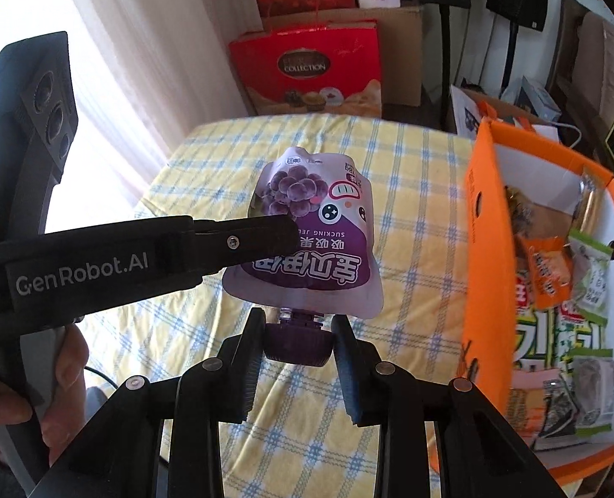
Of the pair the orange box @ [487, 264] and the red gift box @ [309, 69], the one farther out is the red gift box.
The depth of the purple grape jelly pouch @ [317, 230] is 128 mm.
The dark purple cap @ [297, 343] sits 103 mm from the camera.
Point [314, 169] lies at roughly 139 mm from the camera.
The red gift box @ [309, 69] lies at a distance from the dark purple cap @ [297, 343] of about 551 mm.
